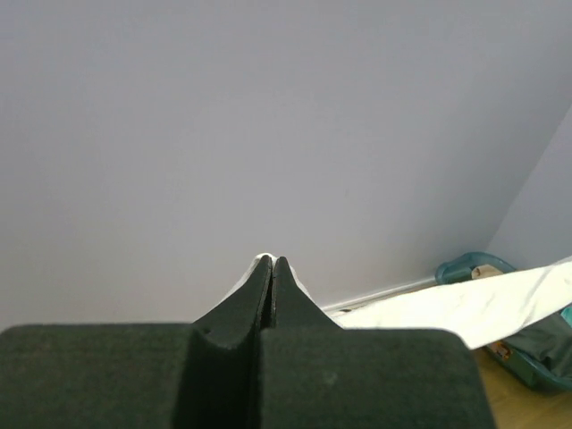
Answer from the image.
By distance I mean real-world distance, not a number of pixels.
Between the spot at pixel (348,224) and the spot at pixel (534,117), the distance is 479 millimeters.
The spot at pixel (534,117) sits 760 millimeters from the camera.
In this image, the depth of the spot at pixel (406,207) is roughly 768 millimeters.
